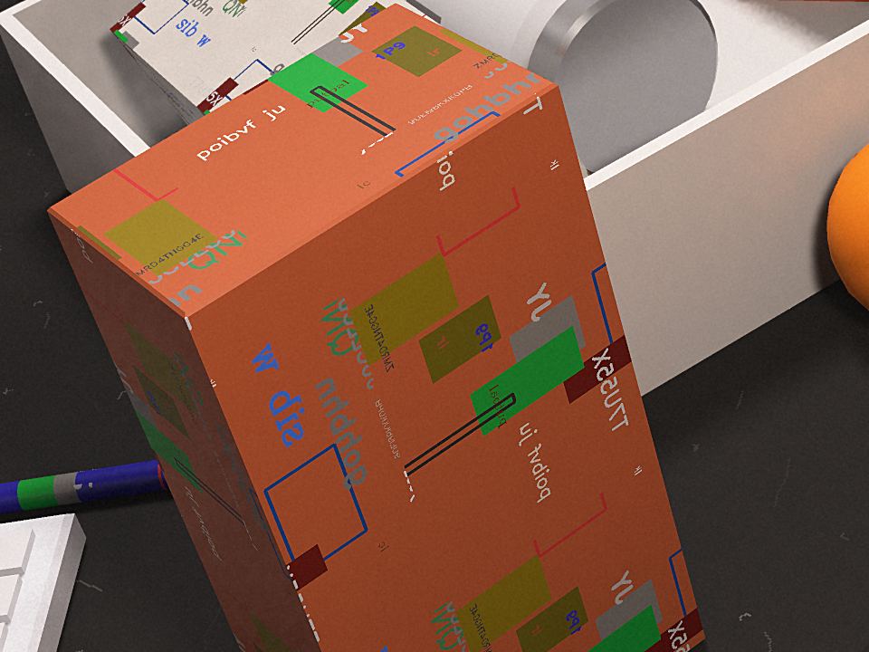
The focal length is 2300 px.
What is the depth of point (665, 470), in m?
0.65
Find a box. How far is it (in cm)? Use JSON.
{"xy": [388, 359], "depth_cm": 49.2}
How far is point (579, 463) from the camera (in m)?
0.54
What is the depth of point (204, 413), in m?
0.48
